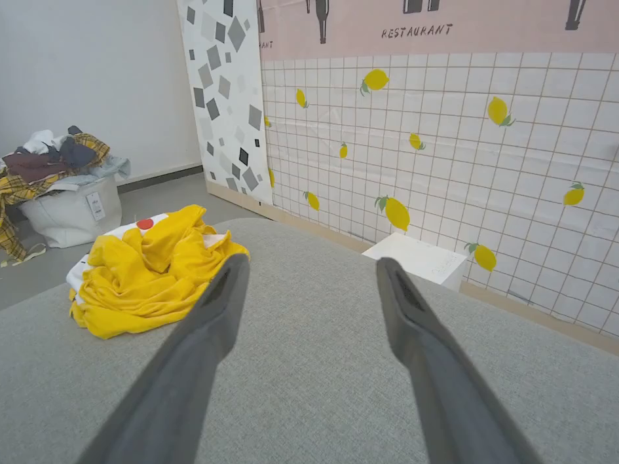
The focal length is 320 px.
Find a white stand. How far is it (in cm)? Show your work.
Position in the image: (426, 260)
Edge pixels: (378, 242), (461, 274)
Size in pixels = sqrt((461 - 378)^2 + (274 - 242)^2) = 89 px
Real size ≈ 22.7 cm
Depth = focal length * real size / size in pixels = 320 * 22.7 / 89 = 81.6 cm
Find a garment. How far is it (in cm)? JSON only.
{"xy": [156, 267], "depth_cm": 39.2}
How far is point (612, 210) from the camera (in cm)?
60.9
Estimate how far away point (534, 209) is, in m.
0.70
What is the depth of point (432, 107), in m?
0.78
